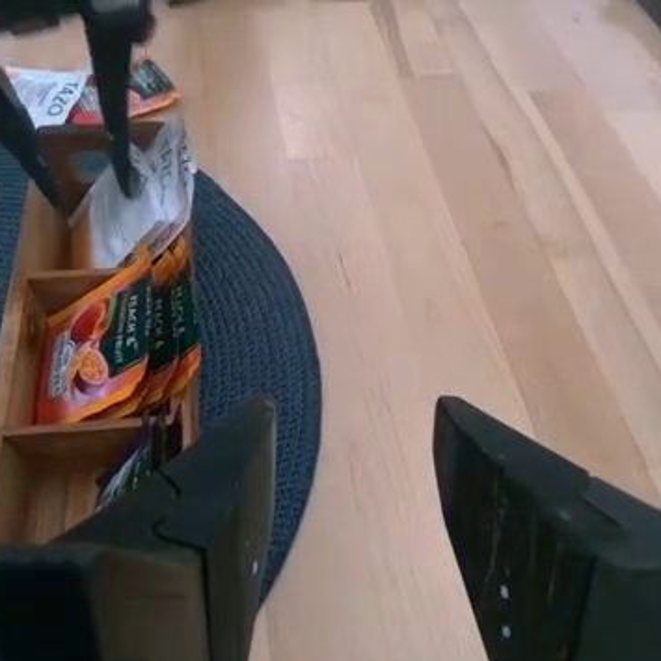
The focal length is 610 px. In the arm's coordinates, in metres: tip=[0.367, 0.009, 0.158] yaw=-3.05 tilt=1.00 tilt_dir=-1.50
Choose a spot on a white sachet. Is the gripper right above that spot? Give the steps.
White sachet: at (148, 179)
Going straight down, the gripper lands at: (321, 626)
Gap right in the image ≈ -0.085 m
Gap up in the image ≈ 0.183 m
Image right, in the arm's axes = (cos(yaw), sin(yaw)) = (cos(-3.05), sin(-3.05)) = (-0.996, -0.091)
Image up, in the arm's axes = (-sin(yaw), cos(yaw)) = (0.091, -0.996)
Move = gap right · image right + gap up · image up = -0.085 · (-0.996, -0.091) + 0.183 · (0.091, -0.996) = (0.101, -0.175) m
Goal = tip + move = (0.367, 0.009) + (0.101, -0.175) = (0.468, -0.166) m
Length of the move = √(0.101² + (-0.175)²) = 0.202 m
Lined up (within 0.02 m)? 0.202 ≥ 0.02, so no
